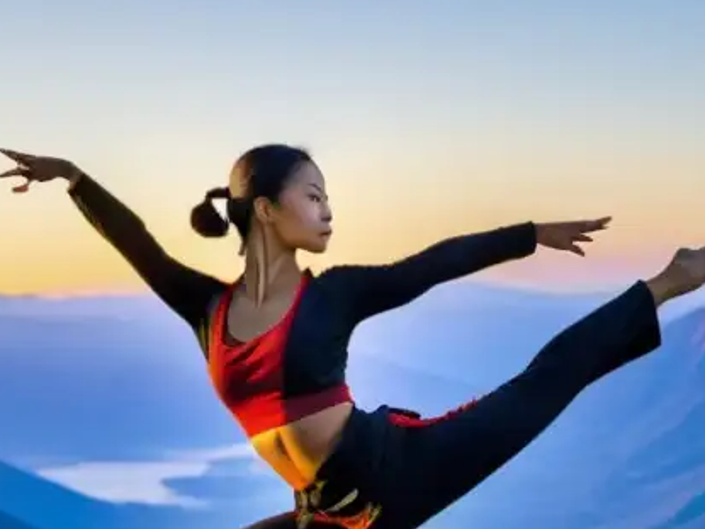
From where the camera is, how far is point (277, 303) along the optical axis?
639cm

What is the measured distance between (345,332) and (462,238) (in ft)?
2.91

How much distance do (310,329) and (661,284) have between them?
2.01 metres

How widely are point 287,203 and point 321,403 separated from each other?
3.56ft

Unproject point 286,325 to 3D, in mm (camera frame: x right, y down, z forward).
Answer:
(-345, 330, 6246)

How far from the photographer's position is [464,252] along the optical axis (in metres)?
6.55

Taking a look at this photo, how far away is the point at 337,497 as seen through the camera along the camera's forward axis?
251 inches

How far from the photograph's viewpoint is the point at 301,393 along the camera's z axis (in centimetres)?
621

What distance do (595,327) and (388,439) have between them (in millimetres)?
1334

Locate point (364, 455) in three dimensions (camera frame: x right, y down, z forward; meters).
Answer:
(0.07, 1.02, 6.26)

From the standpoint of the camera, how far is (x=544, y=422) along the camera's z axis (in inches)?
254

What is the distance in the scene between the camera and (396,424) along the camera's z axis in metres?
6.53

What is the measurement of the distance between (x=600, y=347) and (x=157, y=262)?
8.54 ft

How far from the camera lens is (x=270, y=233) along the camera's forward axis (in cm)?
649

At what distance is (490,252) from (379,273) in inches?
25.3

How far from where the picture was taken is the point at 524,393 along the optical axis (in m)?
6.51

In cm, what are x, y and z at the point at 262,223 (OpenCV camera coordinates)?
(-48, -21, 649)

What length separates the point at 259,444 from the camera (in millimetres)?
6414
